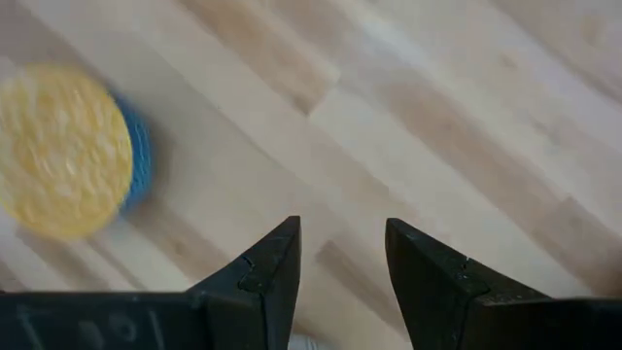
In three-dimensional space, how far apart are pixel (151, 111) and pixel (604, 81)? In cm, please. No need to be exact. Digits only. Answer: 37
Find the real distance, not the image one, between pixel (292, 297) and pixel (164, 238). In cm, please. No need to be exact. Digits only. Answer: 23
Give me the range from the camera to pixel (341, 283). In cm, please. No need to be exact. Digits only. Answer: 27
In this picture, how far from the camera is pixel (292, 297)? In cm, please. No need to be exact. Digits only. Answer: 9
need distance pixel (280, 261) to pixel (60, 196)
In cm, please. No need to be exact. Digits only. Answer: 24
